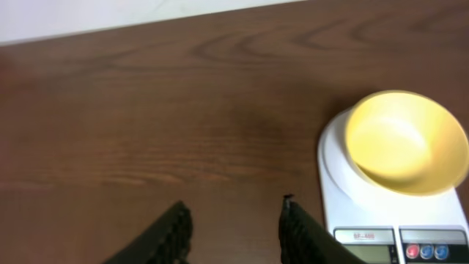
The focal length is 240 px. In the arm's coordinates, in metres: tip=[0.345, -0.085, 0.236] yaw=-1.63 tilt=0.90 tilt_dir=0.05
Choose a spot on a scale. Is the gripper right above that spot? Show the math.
Scale: at (396, 228)
Going straight down, the gripper lands at: (259, 236)
Error right in the picture ≈ 0.160 m
Error up in the picture ≈ 0.008 m
Picture right, in the arm's axes = (cos(yaw), sin(yaw)) = (cos(-1.63), sin(-1.63)) = (-0.059, -0.998)
Picture up, in the arm's axes = (-sin(yaw), cos(yaw)) = (0.998, -0.059)
Move = error right × picture right + error up × picture up = 0.160 × (-0.059, -0.998) + 0.008 × (0.998, -0.059) = (-0.001, -0.160) m
Target = tip + move = (0.345, -0.085) + (-0.001, -0.160) = (0.344, -0.245) m
Length of the move = √((-0.001)² + (-0.160)²) = 0.160 m
Lined up (within 0.02 m)? 0.160 ≥ 0.02, so no
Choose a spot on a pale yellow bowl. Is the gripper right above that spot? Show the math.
Pale yellow bowl: at (406, 138)
Going straight down, the gripper lands at: (259, 236)
Error right in the picture ≈ 0.185 m
Error up in the picture ≈ 0.109 m
Picture right, in the arm's axes = (cos(yaw), sin(yaw)) = (cos(-1.63), sin(-1.63)) = (-0.059, -0.998)
Picture up, in the arm's axes = (-sin(yaw), cos(yaw)) = (0.998, -0.059)
Move = error right × picture right + error up × picture up = 0.185 × (-0.059, -0.998) + 0.109 × (0.998, -0.059) = (0.098, -0.191) m
Target = tip + move = (0.345, -0.085) + (0.098, -0.191) = (0.443, -0.276) m
Length of the move = √(0.098² + (-0.191)²) = 0.215 m
Lined up (within 0.02 m)? 0.215 ≥ 0.02, so no
